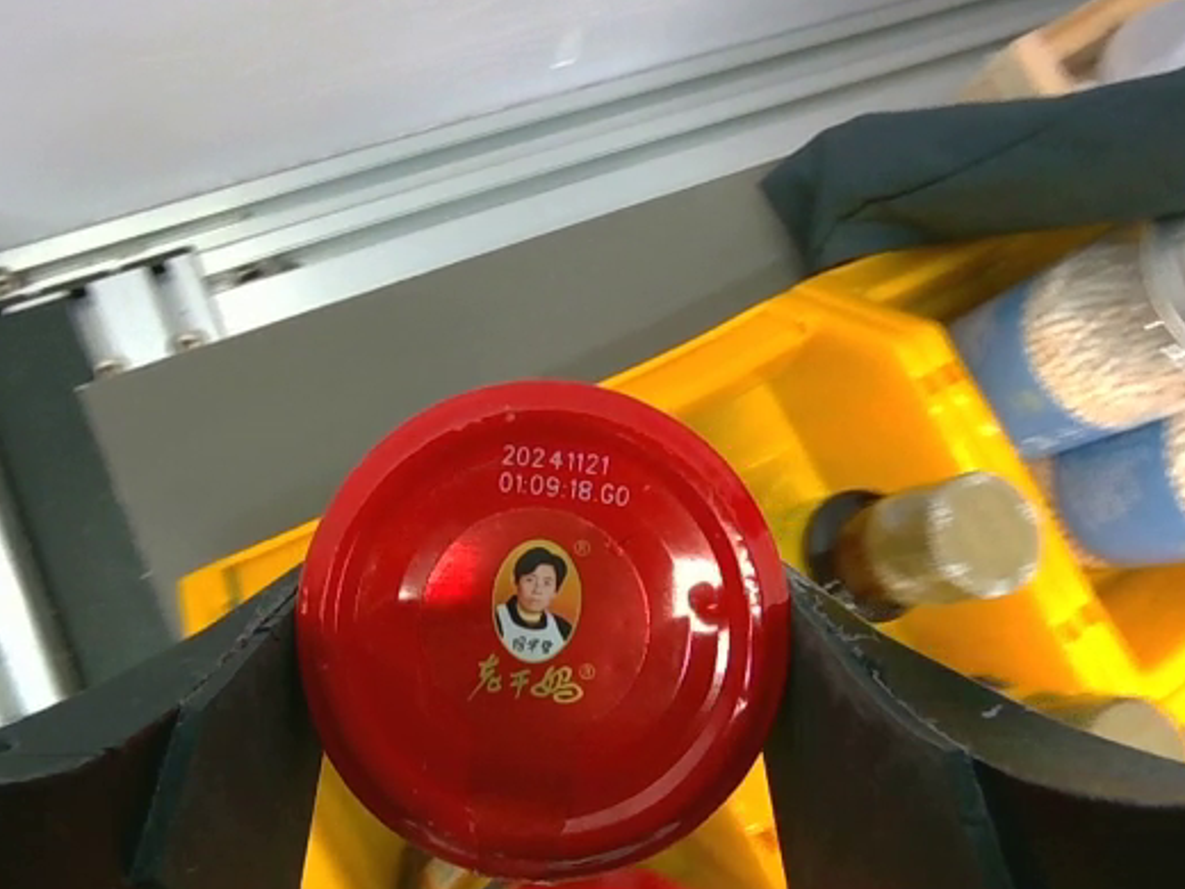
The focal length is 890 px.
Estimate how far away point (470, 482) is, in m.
0.117
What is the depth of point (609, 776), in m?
0.111
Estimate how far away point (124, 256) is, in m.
0.349
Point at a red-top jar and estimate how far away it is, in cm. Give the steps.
Pixel: (543, 598)
Edge pixels: (543, 384), (543, 876)
Size in the image = 876 - 384 = 492 px
Real size: about 6.3 cm
Distance from the camera = focal length * real size / size in the image = 890 * 6.3 / 492 = 11.4 cm
